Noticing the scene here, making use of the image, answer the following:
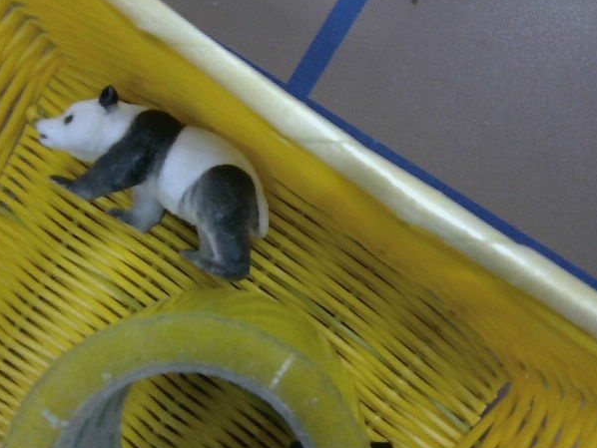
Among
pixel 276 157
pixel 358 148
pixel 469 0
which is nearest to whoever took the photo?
pixel 358 148

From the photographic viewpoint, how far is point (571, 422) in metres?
0.144

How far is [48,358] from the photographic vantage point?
199 millimetres

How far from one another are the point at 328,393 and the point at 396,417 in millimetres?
79

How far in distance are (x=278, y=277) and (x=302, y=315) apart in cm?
1.8

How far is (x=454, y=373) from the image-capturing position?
0.576 feet

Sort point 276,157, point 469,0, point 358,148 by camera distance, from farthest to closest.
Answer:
point 469,0 → point 276,157 → point 358,148

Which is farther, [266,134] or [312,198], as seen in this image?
[312,198]

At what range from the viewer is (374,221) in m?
0.139

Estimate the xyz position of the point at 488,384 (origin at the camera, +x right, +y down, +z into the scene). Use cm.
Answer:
(7.2, 6.1, 17.4)

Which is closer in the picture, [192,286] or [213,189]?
[213,189]

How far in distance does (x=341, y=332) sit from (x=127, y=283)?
0.297ft

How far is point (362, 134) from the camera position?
0.184 metres

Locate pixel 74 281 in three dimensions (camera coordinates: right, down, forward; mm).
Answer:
(-94, 24, 195)

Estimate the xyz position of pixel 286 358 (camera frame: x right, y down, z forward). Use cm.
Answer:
(-0.3, 3.3, 11.4)

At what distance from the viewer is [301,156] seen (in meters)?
0.124

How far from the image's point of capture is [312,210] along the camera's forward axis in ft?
0.582

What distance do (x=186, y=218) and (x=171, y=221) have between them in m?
0.025

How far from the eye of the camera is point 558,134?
6.88 inches

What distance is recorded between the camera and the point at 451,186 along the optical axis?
181 millimetres

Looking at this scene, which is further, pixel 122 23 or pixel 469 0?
pixel 469 0

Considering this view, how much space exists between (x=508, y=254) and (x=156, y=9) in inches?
4.30

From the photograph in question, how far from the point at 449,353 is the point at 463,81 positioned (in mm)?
105
